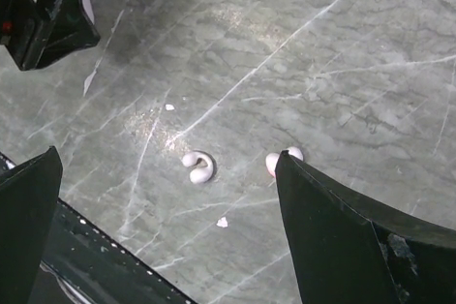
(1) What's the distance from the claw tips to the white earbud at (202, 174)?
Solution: Around 165 mm to the white earbud at (202, 174).
